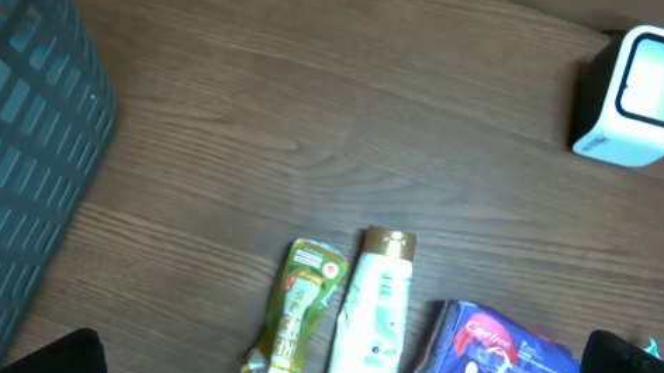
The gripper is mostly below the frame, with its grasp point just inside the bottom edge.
Prompt: How far does the TCP still need to travel forward to reach the level of the grey basket at (0, 116), in centimeters? Answer in a sentence.
Response: Along the tool axis, the grey basket at (0, 116) sits beyond the tool tip by 18.1 cm.

Prompt: Give the lateral move that would center the gripper on the grey basket at (0, 116). I need it in centimeters. Answer in a sentence.
Response: Seen from the wrist camera, the grey basket at (0, 116) is offset from the fingertips by 19.1 cm left.

